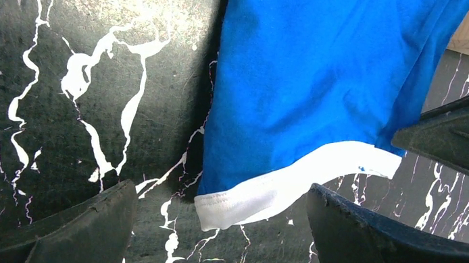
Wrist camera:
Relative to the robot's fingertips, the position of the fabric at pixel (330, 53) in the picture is higher.
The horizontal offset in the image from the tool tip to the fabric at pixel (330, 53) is 6.6 centimetres to the right.
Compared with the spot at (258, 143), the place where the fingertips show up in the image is lower.
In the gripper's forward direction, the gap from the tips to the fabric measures 7.8 centimetres.
